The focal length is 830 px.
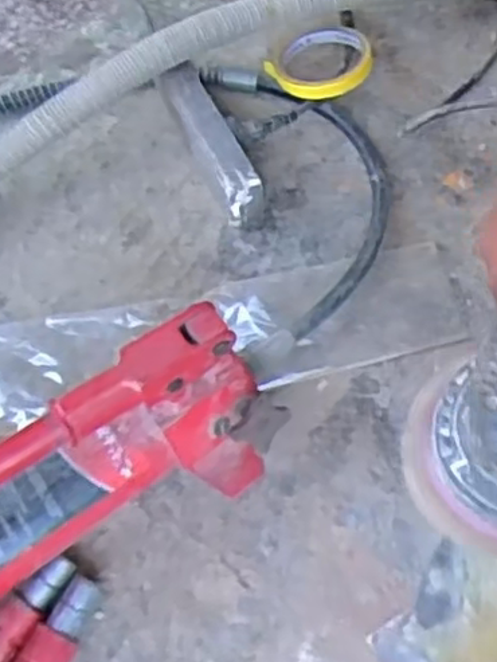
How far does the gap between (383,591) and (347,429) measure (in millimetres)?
111

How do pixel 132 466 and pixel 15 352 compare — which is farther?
pixel 15 352

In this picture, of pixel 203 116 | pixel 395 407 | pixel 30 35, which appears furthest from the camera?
pixel 30 35

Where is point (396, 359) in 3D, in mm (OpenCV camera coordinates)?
(113, 21, 634)

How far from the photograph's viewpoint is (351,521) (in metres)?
0.59

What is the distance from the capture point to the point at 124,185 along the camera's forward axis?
73.7 cm

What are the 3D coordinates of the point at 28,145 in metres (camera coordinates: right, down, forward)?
(-0.185, -0.157, 0.710)

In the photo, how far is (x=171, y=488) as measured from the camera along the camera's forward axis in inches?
24.28

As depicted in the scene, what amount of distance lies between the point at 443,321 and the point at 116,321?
0.839 ft

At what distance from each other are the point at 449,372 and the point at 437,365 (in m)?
0.01

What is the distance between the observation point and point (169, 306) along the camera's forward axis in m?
0.67

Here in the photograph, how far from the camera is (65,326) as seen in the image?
0.68 m

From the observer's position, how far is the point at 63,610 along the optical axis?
57.2 centimetres

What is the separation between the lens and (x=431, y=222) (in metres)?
0.68

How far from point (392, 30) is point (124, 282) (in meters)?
0.37

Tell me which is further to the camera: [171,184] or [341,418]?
[171,184]

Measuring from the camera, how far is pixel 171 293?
2.228 ft

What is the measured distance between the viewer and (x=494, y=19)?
2.549ft

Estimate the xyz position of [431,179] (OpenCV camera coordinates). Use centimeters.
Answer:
(15.9, -13.1, 69.9)

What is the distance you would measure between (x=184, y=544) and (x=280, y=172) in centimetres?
31.5

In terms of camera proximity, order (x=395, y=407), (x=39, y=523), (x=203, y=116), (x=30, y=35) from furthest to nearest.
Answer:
(x=30, y=35) > (x=203, y=116) > (x=395, y=407) > (x=39, y=523)

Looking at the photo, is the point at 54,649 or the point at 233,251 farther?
the point at 233,251

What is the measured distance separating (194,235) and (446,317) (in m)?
0.22
